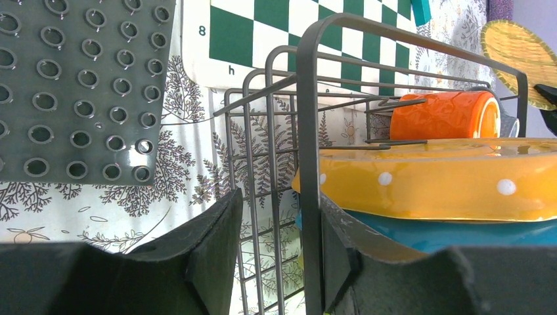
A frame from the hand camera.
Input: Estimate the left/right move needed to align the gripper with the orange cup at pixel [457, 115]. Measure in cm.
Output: right by 17.8
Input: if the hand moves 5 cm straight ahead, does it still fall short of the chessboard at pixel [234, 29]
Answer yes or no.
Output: Yes
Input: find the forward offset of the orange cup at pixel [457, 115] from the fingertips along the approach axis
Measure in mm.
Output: 131
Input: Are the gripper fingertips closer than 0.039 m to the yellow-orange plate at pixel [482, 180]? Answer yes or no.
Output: No
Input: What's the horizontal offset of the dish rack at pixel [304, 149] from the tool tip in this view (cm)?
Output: right by 1.2
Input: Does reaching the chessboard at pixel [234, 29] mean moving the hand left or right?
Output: left
